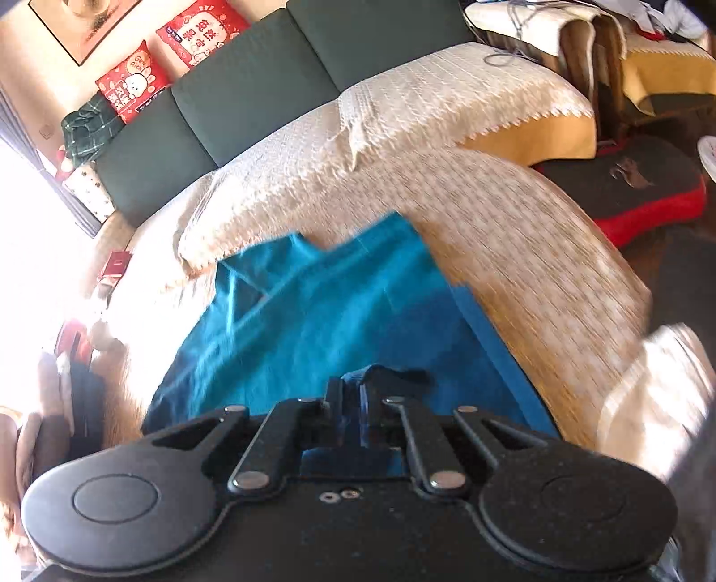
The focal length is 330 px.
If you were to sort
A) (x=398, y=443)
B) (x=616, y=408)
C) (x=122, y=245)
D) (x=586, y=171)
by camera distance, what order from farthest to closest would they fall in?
(x=122, y=245) → (x=586, y=171) → (x=616, y=408) → (x=398, y=443)

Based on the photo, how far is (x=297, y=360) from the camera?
0.39m

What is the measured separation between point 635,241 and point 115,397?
1.28 metres

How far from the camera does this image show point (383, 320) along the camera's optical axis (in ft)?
1.20

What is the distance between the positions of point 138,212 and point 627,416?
1.88 metres

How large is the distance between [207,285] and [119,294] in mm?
750

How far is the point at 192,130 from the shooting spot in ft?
3.79

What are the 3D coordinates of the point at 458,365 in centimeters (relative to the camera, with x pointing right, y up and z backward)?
(9.8, -5.5, -30.1)

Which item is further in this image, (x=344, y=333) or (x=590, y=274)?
(x=344, y=333)

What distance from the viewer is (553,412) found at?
241 mm

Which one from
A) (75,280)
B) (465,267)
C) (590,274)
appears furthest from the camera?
(75,280)

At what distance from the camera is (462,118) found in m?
0.68

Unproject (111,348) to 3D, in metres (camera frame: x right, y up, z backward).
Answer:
(-0.649, -0.108, -0.706)

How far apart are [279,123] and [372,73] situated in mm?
418

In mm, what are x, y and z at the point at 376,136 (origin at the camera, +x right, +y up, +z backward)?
(52, 421, -736)

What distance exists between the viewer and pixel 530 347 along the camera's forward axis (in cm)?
28.1

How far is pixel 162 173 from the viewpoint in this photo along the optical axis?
126.3 cm

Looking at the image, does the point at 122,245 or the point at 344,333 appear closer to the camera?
the point at 344,333

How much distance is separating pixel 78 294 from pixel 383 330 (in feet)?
4.60

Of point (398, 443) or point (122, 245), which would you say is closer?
point (398, 443)

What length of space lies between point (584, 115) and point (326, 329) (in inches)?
33.60

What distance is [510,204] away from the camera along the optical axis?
0.38m

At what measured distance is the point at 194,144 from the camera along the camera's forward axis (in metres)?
1.20
